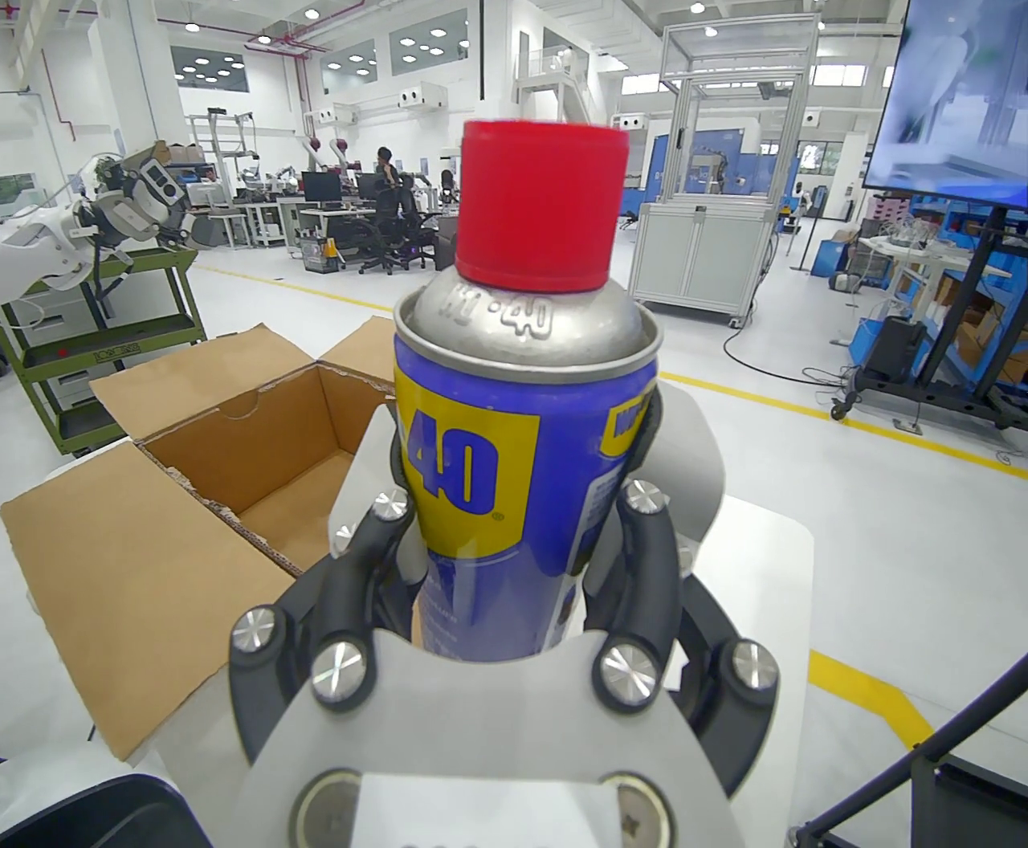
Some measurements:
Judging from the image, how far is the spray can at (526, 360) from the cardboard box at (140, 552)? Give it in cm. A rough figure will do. 34cm
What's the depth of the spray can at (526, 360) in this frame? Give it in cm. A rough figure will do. 7cm
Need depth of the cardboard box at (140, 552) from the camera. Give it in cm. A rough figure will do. 26cm
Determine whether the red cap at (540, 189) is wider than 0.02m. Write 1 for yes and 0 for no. 1
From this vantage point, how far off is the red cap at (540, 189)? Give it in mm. 65mm
